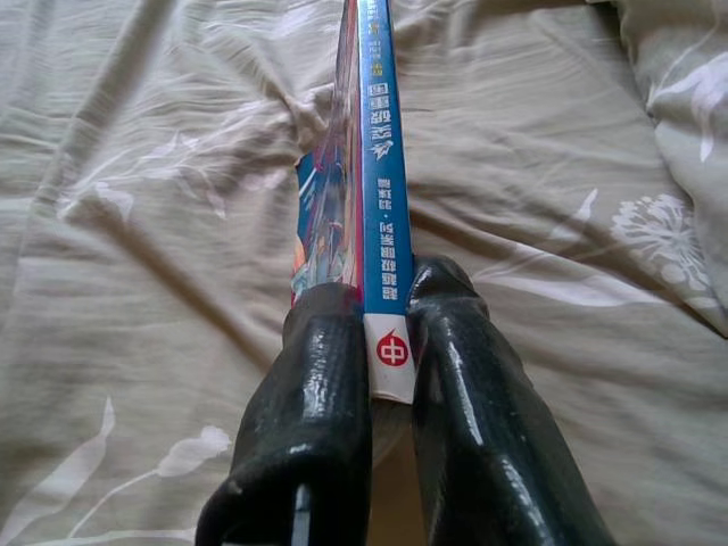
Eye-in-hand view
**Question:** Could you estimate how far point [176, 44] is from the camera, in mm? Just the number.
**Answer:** 416

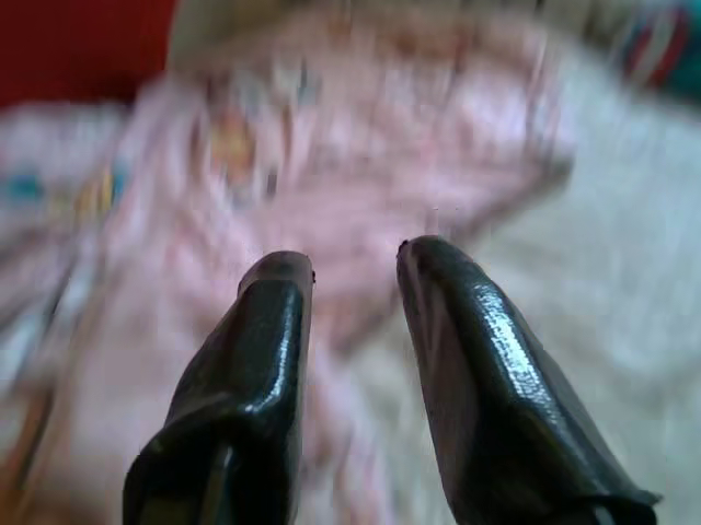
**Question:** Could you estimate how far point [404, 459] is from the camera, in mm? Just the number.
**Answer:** 335

